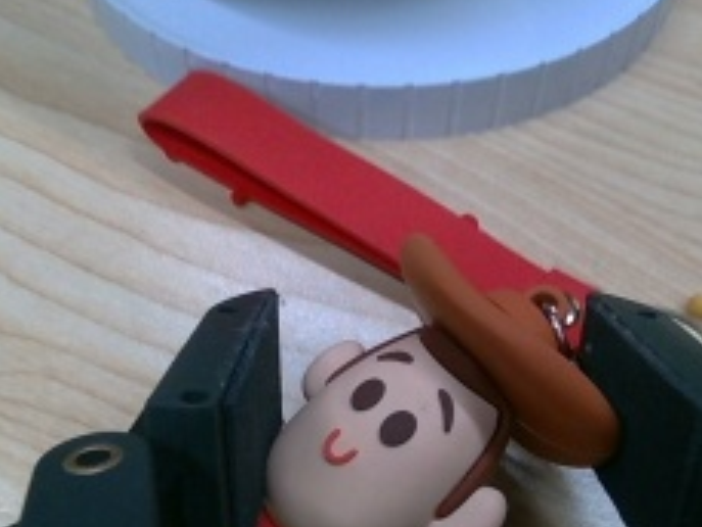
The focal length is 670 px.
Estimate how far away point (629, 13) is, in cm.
15.5
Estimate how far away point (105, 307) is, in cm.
12.9
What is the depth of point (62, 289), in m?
0.131
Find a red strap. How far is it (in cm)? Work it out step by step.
Position in the image: (216, 130)
Edges: (341, 247), (383, 172)
Size in the image = sqrt((383 - 341)^2 + (247 - 172)^2) = 86 px
Physical size ≈ 1.8 cm
Depth = focal length * physical size / size in the image = 670 * 1.8 / 86 = 14.0 cm
